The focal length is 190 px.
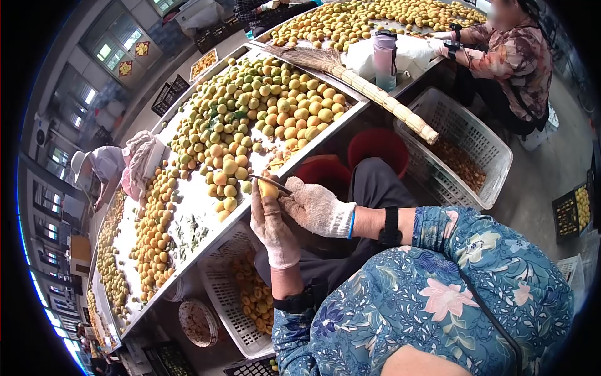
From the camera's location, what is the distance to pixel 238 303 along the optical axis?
748mm

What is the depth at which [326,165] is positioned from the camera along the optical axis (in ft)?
2.702

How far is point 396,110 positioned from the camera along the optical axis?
0.476m

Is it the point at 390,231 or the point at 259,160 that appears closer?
the point at 390,231

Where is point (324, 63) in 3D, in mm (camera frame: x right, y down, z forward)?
(40, -441, 604)

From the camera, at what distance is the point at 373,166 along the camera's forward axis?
0.502 meters

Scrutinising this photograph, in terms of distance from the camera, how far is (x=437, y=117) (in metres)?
0.829

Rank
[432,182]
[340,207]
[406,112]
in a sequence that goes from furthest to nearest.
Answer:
[432,182] > [406,112] > [340,207]

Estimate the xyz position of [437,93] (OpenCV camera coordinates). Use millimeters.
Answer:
(588, -436, 710)

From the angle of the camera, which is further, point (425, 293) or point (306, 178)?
point (306, 178)

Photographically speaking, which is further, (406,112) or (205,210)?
(205,210)

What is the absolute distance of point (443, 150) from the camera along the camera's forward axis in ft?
2.756

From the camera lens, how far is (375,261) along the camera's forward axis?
10.88 inches

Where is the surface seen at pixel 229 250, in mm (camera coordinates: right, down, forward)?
(-404, 314, 835)

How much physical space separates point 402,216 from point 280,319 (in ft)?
0.884

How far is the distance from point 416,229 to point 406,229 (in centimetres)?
1.6

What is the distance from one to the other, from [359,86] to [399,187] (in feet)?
1.095

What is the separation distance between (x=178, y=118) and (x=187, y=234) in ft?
2.420

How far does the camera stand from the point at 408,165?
842 mm

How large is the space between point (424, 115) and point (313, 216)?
96.0 cm

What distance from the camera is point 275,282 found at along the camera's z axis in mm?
297

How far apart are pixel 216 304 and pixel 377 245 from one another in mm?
729

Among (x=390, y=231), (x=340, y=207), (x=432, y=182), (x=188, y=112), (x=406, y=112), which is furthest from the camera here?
(x=188, y=112)
